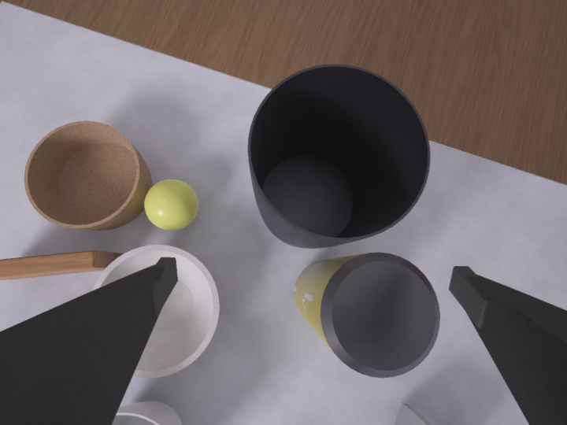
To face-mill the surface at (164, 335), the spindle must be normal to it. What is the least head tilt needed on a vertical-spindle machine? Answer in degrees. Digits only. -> 44
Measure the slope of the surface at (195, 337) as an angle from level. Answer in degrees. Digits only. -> 58
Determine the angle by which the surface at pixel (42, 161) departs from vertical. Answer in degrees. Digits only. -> 3
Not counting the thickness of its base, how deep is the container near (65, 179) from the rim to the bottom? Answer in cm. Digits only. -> 3
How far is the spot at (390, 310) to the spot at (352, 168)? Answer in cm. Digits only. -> 14
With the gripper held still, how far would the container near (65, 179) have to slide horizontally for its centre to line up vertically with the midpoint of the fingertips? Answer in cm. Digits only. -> 16
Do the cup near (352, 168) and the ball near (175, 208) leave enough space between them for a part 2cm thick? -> Yes
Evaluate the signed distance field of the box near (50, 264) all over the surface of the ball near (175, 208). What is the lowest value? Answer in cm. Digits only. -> 4
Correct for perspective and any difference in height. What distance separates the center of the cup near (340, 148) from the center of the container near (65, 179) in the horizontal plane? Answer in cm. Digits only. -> 16
